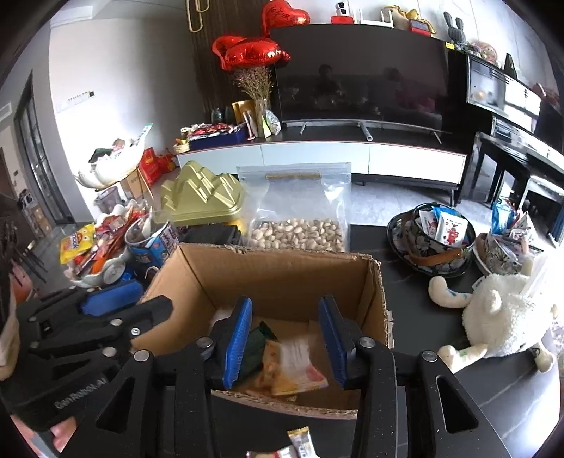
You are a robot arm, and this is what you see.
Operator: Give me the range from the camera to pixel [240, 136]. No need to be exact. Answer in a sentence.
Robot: I'd estimate 49 inches.
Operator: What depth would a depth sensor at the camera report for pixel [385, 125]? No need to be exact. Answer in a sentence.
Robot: It's about 49 inches away.
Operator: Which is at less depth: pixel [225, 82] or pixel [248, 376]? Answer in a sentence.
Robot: It looks like pixel [248, 376] is nearer.
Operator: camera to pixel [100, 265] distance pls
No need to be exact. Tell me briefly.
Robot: Somewhere near 12 inches.
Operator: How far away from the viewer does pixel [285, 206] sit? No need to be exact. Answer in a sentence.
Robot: It's about 16 inches away.
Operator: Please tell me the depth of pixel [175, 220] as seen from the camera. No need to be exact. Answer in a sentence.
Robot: The camera is 16 inches from pixel [175, 220].
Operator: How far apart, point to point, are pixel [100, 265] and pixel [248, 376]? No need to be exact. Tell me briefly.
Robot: About 14 inches apart.
